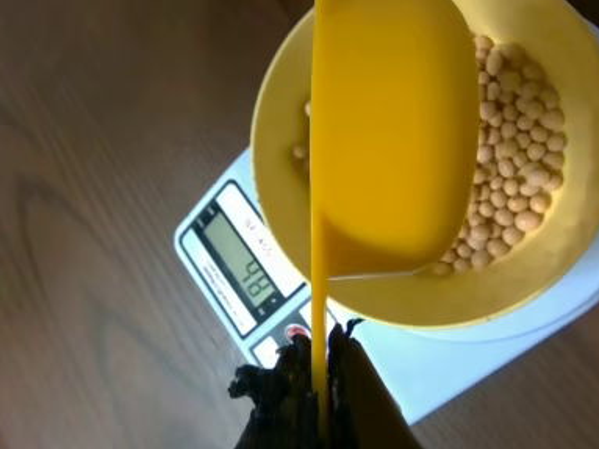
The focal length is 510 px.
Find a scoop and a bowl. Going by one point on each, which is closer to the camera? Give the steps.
Scoop: at (394, 119), depth ≈ 8.6 cm
Bowl: at (512, 10), depth ≈ 16.3 cm
Compare the depths: 8.6 < 16.3
Answer: scoop
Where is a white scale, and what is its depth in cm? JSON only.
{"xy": [432, 363], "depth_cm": 22.0}
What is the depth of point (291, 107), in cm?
19.5
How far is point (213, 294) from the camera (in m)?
0.28
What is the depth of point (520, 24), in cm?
16.6
